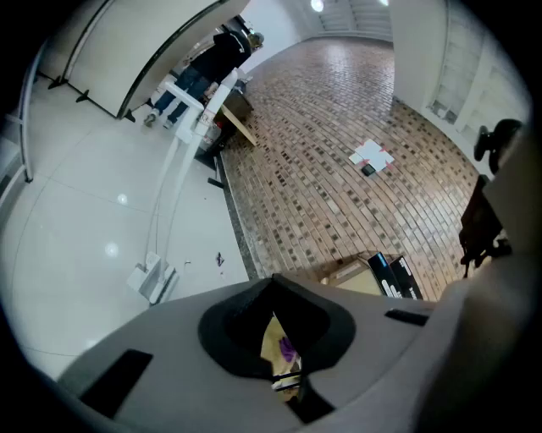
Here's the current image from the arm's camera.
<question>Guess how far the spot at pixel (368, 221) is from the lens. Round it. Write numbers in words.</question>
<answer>seventy-eight centimetres</answer>
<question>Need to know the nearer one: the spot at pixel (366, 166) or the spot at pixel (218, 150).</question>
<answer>the spot at pixel (366, 166)</answer>
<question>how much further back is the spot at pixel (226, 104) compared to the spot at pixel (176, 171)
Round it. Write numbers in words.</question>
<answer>fifty-two centimetres</answer>
